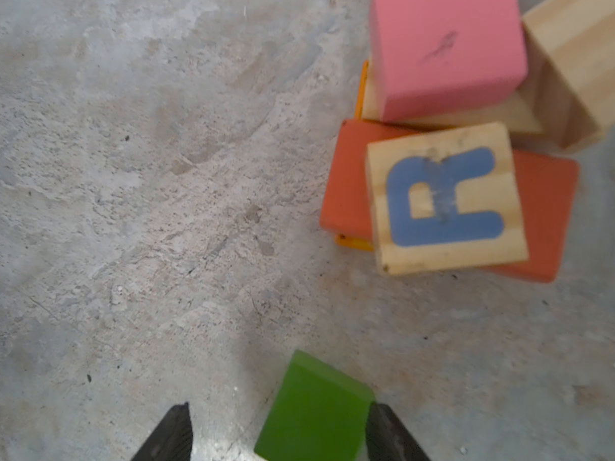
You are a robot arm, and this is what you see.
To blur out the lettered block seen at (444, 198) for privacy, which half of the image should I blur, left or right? right
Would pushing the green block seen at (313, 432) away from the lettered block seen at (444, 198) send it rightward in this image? no
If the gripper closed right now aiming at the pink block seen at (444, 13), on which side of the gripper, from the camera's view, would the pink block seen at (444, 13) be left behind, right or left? right
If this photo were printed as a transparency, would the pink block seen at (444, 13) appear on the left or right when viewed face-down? left
